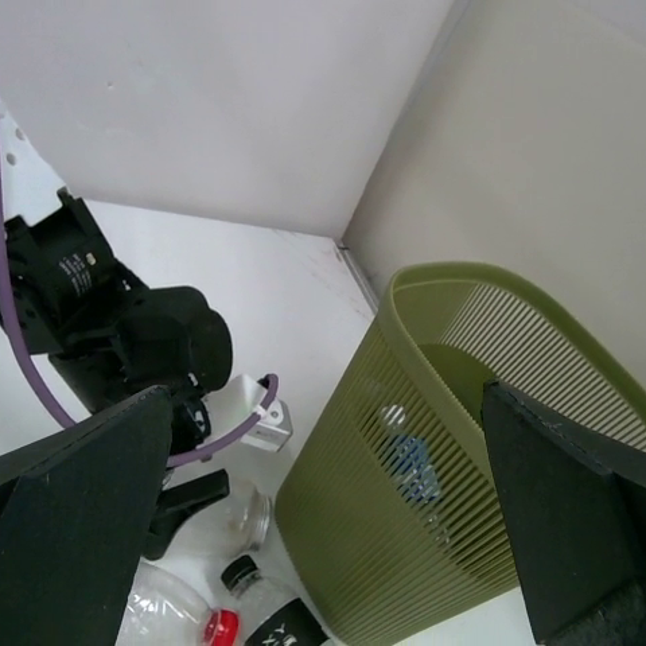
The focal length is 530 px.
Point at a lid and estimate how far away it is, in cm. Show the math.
Position in the image: (242, 565)
Opposite edges: (223, 582), (252, 560)
Span in pixels = √((252 - 223)² + (582 - 560)²) = 36 px
Actual span ≈ 3.0 cm
Distance = focal length × actual span / span in pixels = 530 × 3.0 / 36 = 44.2 cm
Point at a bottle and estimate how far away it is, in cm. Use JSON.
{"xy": [276, 618], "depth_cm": 42.8}
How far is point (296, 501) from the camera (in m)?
0.51
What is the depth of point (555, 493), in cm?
9.8
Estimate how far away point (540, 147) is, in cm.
72.1
